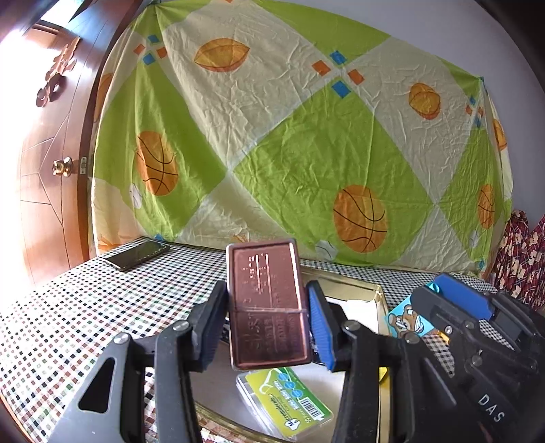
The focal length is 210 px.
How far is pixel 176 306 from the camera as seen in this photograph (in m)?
0.271

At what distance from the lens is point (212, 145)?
43.7 cm

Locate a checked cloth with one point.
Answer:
(68, 307)

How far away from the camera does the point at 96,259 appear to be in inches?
13.42

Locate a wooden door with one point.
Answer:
(48, 153)

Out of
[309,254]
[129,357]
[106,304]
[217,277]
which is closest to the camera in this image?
[129,357]

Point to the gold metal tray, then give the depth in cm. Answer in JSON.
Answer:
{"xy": [376, 293], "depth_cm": 29.9}

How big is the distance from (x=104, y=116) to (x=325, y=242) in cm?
68.8

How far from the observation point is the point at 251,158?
433 mm

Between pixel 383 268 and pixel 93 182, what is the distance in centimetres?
83.8

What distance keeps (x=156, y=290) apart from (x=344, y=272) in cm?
40.1

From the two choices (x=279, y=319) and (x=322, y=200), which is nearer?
(x=279, y=319)

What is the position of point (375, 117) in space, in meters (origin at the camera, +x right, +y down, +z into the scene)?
(0.259, -0.275, 0.389)

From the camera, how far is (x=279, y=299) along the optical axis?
0.343 ft

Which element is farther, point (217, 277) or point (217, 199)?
point (217, 199)

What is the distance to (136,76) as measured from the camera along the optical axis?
370mm

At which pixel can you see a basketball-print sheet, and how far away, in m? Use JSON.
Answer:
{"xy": [290, 136], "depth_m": 0.413}

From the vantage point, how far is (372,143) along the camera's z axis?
15.97 inches

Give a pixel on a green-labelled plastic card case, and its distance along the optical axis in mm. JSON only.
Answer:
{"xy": [288, 400], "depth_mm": 122}

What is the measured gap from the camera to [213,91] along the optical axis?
38.9 centimetres

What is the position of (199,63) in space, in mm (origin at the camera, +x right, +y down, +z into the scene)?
(-164, -416, 366)

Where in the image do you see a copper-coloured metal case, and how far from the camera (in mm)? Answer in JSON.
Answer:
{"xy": [267, 303], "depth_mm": 104}

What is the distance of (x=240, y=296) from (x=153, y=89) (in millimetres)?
562
